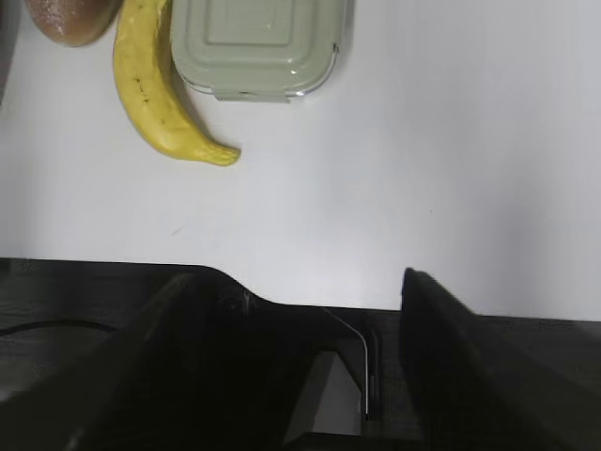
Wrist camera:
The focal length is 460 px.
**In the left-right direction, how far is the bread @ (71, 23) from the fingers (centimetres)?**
left 15

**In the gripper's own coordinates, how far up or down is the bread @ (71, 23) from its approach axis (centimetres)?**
up 6

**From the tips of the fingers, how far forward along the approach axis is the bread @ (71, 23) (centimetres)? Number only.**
25

